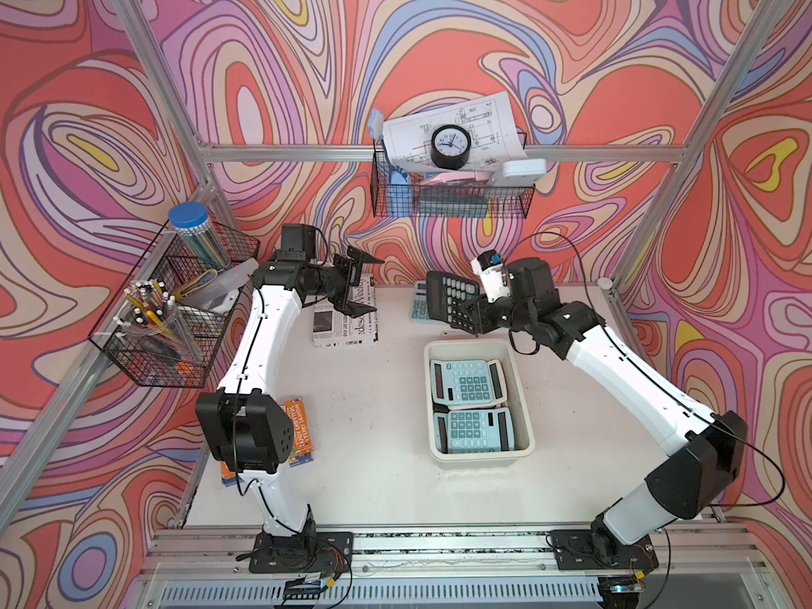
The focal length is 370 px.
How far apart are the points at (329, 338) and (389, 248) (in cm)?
33.4
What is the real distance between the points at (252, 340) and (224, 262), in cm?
38.3
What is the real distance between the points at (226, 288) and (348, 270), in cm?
24.4
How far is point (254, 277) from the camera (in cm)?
58.0
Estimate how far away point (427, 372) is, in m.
0.85
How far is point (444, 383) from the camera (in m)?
0.90
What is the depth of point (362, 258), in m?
0.72
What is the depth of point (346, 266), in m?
0.71
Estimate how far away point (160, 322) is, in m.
0.61
